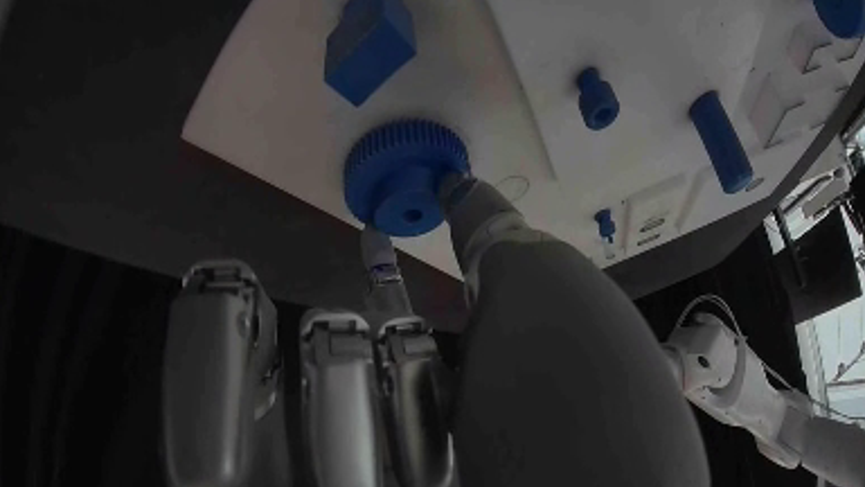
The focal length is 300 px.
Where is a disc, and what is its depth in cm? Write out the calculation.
Location: (402, 176)
Edges: (374, 225), (431, 120)
Size in the image = √((431 − 374)² + (225 − 120)²) = 119 px
Real size ≈ 4.6 cm
Distance = focal length × real size ÷ size in the image = 300 × 4.6 ÷ 119 = 11.6 cm
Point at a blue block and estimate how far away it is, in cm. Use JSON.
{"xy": [366, 37], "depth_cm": 5.7}
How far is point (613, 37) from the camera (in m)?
0.078
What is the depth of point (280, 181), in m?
0.123
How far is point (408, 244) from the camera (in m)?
0.202
